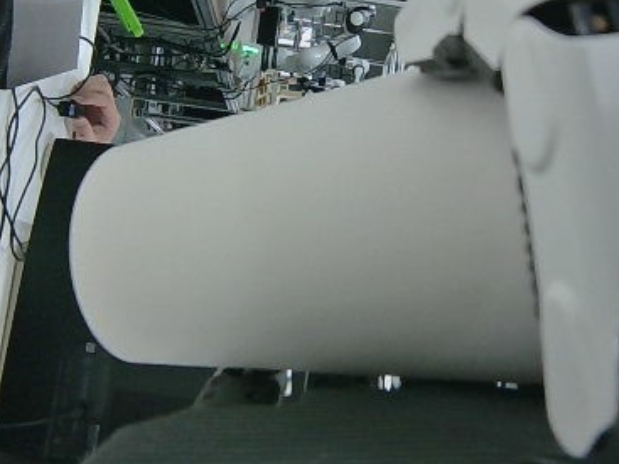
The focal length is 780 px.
What depth would a depth sensor at the camera report for the spot at pixel 29,110? (in centimeters) about 95.1 cm
Distance from the white cup seen at 304,223 to the spot at pixel 373,215? (in centimeters) about 1.4 cm
How far does the camera sit from the white cup seen at 304,223? (in centimeters) about 14.4 cm
The spot at pixel 599,191 is how far from the camera? (in centimeters) about 12.9 cm
What's the range from the camera to the spot at pixel 505,277? (in centimeters) about 13.2 cm
Checking: how far is the spot at pixel 442,147 from my camera right now? (in centimeters) about 13.4 cm
Which has more distance from the camera: the spot at pixel 373,215 or the spot at pixel 557,331? the spot at pixel 373,215
